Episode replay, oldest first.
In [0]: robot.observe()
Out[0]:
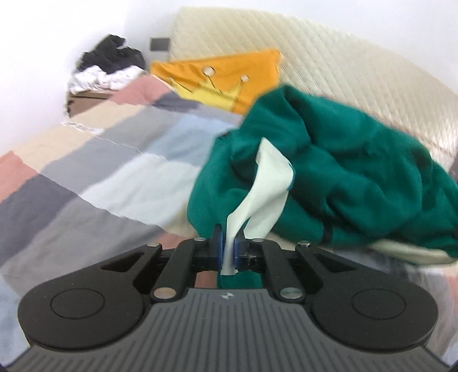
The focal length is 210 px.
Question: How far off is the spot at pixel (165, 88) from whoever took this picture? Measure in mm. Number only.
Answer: 789

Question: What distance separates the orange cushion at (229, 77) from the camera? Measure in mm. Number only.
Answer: 860

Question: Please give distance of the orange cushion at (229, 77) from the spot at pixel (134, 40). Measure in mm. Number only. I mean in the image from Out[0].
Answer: 854

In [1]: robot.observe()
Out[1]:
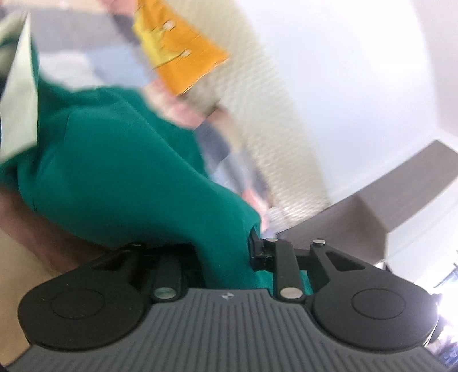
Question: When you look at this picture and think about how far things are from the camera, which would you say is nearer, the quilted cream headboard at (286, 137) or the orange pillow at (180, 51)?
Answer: orange pillow

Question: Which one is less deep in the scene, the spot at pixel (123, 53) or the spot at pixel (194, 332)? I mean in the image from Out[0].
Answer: spot at pixel (194, 332)

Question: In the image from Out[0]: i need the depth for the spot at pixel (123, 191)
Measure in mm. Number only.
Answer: 348

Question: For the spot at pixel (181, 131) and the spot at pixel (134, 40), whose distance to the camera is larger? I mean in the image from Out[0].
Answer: spot at pixel (134, 40)

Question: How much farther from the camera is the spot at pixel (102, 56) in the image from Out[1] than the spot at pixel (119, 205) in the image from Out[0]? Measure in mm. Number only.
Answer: 91

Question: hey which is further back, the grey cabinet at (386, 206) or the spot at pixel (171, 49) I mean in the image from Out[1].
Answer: grey cabinet at (386, 206)

